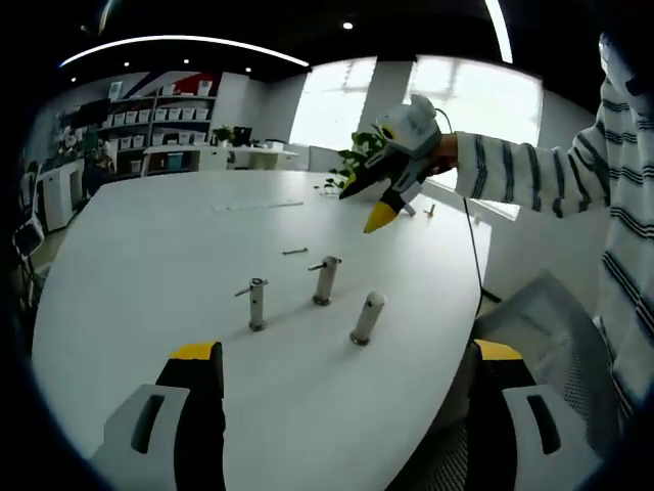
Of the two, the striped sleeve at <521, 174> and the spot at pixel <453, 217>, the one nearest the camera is the striped sleeve at <521, 174>.
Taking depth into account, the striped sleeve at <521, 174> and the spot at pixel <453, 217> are 120.7 cm apart.
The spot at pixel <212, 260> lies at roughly 29.7 cm from the camera.
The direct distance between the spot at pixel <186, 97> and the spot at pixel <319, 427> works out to 549.1 cm.
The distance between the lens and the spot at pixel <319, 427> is 13.6 cm.
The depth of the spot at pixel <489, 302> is 196.1 cm.
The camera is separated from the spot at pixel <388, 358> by 22.3 cm.
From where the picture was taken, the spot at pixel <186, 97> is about 282.2 cm away.
